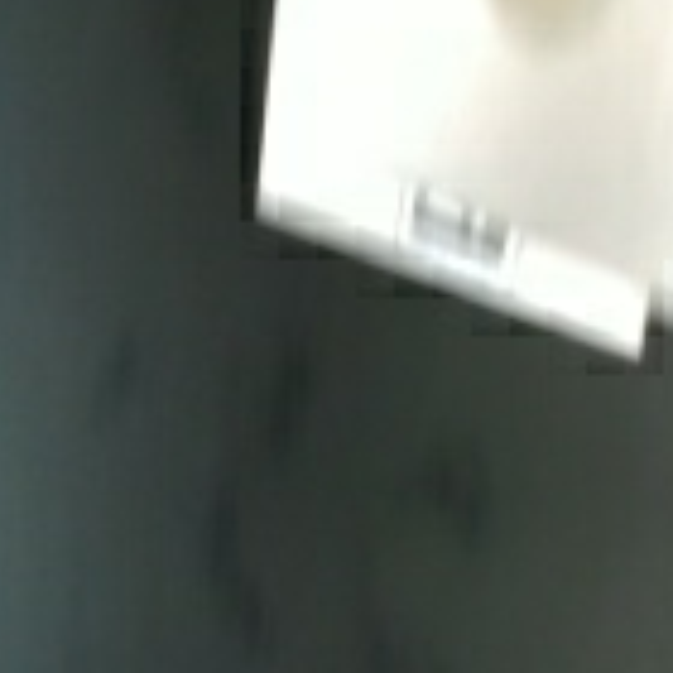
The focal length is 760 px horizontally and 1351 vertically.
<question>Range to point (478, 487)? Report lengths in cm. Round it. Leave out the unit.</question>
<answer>18</answer>
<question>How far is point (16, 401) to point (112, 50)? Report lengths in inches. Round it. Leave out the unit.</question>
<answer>2</answer>
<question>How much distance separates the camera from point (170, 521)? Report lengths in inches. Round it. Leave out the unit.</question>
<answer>7</answer>
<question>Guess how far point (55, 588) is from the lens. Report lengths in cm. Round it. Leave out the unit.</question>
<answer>19</answer>
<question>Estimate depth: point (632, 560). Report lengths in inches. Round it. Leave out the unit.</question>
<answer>7</answer>
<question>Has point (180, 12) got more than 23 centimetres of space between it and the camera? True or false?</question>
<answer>False</answer>
